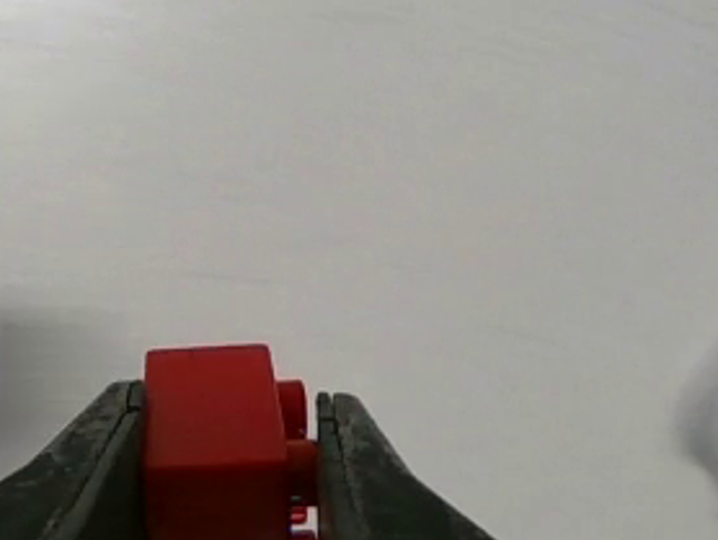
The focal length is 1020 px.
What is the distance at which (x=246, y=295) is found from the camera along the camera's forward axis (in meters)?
0.234

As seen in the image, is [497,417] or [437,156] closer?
[437,156]

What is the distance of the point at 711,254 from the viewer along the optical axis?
32.9cm

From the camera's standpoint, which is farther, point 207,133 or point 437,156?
point 437,156

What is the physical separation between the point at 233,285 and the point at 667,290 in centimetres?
15.2

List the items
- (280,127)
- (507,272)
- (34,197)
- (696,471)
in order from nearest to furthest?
(34,197)
(280,127)
(507,272)
(696,471)

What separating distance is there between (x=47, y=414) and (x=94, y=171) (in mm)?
53

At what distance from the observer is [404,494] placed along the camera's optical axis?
101 mm

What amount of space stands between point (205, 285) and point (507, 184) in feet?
0.293

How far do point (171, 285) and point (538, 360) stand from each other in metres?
0.120

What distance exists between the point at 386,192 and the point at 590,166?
0.069 meters

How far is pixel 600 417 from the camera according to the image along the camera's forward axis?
318 millimetres

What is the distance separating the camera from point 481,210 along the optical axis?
0.881 feet

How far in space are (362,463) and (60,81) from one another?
0.392 ft

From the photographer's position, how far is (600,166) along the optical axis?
29.0 centimetres

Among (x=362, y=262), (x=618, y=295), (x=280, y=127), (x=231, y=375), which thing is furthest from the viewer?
(x=618, y=295)

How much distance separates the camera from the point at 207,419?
135 mm

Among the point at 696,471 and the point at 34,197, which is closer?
the point at 34,197

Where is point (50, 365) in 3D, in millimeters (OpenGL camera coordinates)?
(-65, -20, -210)

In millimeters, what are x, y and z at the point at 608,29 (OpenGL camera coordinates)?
(66, 64, -278)

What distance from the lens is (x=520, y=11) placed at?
259mm

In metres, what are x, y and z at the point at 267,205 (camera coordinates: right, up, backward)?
(-0.021, 0.015, -0.231)

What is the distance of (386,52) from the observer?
239 mm
